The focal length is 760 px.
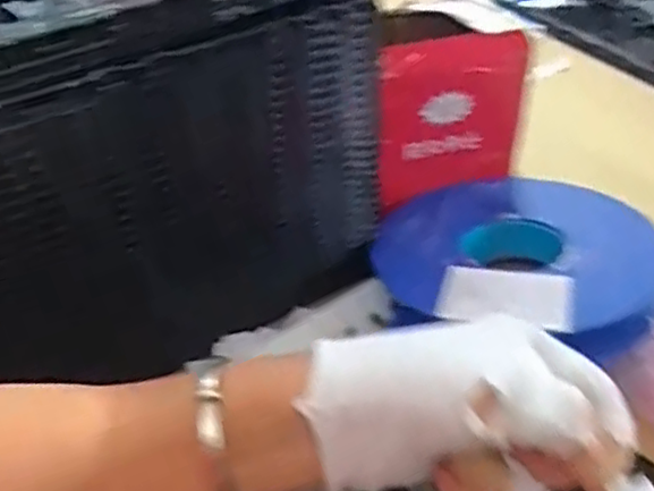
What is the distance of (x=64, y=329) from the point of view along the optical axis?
543 millimetres

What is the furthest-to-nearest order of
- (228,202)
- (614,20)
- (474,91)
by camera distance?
(614,20), (474,91), (228,202)

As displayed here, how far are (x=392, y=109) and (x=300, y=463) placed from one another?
0.348m

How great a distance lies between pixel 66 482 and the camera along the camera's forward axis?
0.934 feet

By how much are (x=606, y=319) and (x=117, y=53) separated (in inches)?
12.91

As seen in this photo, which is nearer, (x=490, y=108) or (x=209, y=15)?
(x=209, y=15)

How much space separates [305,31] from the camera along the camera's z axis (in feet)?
1.454

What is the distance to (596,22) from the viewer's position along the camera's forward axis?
39.74 inches

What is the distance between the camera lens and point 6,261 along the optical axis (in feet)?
1.574

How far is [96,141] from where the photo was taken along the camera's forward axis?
41.9 cm

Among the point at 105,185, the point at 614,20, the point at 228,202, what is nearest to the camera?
the point at 105,185

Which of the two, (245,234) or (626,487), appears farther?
(245,234)

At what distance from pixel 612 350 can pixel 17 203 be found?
37.3 centimetres

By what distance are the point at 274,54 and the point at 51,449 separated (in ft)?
0.821

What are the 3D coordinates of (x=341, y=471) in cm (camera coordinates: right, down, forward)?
(0.6, 8.7, 29.2)

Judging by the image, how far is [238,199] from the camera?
516 millimetres

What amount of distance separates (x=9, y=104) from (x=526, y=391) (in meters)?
0.275

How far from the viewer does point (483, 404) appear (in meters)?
0.264

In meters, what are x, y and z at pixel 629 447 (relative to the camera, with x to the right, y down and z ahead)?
(0.116, 0.077, 0.292)

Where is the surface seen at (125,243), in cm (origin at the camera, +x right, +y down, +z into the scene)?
(-13.3, -0.1, 50.4)

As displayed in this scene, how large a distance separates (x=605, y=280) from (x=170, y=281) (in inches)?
11.85

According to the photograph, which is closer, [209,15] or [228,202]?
[209,15]

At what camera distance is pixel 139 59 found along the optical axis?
405 mm
